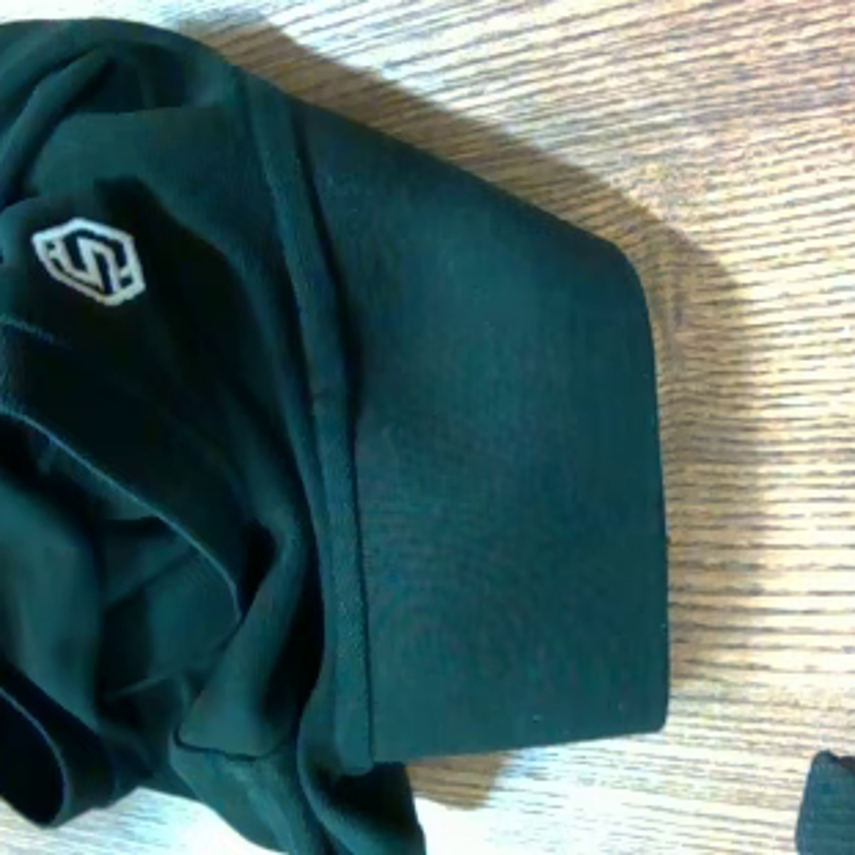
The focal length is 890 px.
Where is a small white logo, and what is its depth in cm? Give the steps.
Position in the image: (86, 251)
Edge pixels: (39, 231), (145, 284)
Apparent size = sqrt((145 - 39)^2 + (284 - 231)^2) = 119 px
Physical size: about 2.0 cm
Distance from the camera = focal length * physical size / apparent size = 890 * 2.0 / 119 = 15.0 cm
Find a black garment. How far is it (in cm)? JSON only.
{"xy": [215, 520], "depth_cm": 16.8}
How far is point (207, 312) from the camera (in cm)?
16.3
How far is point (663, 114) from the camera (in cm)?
15.7
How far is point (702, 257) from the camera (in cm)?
16.0
